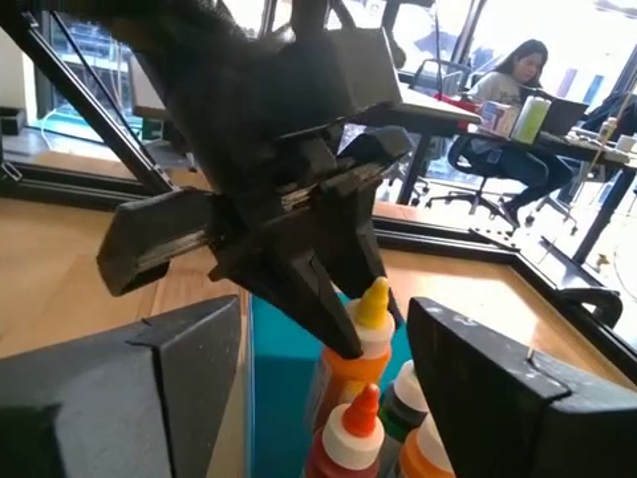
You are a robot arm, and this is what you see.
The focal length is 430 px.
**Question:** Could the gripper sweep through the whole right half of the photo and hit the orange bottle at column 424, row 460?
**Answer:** yes

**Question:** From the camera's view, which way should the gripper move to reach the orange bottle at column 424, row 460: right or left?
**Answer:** right

